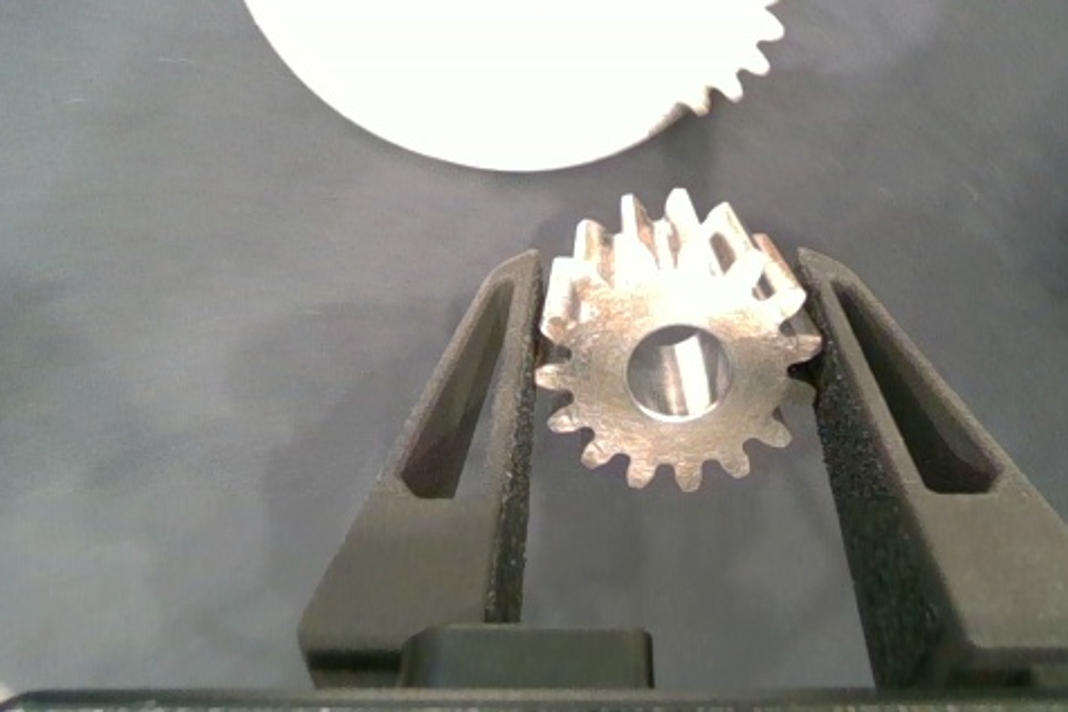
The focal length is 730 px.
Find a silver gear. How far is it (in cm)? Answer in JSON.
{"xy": [660, 304], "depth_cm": 10.0}
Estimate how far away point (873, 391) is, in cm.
8.9
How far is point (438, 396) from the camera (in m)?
0.089
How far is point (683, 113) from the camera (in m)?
0.191
